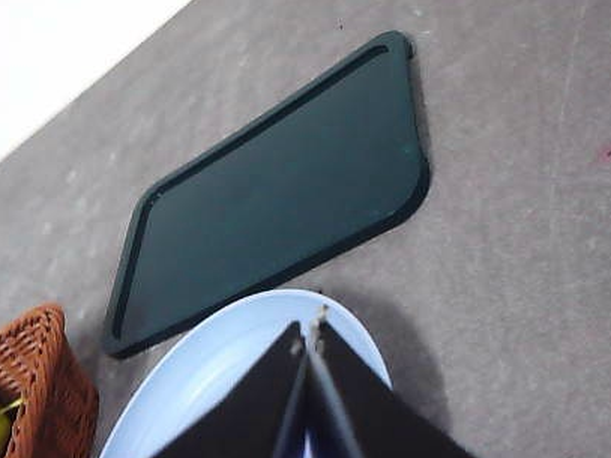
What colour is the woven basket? The woven basket is orange-brown.
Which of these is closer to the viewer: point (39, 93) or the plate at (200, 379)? the plate at (200, 379)
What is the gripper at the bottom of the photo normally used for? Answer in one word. Grasping
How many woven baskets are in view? There is one woven basket in view.
